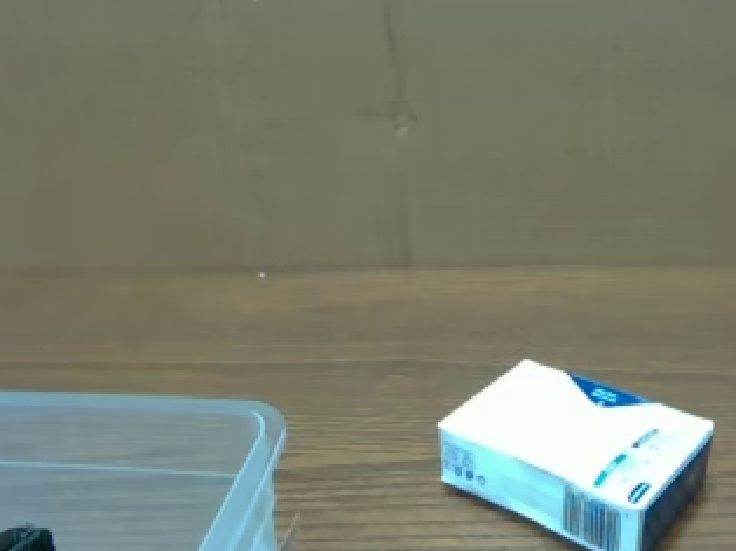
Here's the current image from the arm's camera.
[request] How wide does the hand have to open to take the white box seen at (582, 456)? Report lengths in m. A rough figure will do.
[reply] 0.11 m
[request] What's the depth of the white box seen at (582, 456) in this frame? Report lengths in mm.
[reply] 343 mm
